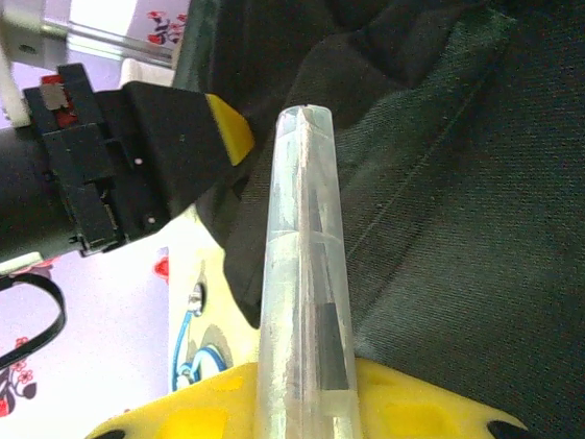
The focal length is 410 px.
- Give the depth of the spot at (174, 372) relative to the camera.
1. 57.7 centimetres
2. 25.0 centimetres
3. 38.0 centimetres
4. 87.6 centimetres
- 1.
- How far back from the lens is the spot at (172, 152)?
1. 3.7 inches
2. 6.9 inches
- 2.
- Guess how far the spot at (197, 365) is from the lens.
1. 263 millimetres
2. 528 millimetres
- 2.
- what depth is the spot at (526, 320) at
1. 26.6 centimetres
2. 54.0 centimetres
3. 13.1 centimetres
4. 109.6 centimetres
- 3.
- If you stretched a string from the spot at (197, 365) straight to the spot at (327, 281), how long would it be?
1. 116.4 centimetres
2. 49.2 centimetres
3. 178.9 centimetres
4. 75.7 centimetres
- 2.
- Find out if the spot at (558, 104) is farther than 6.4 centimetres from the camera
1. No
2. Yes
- 2.
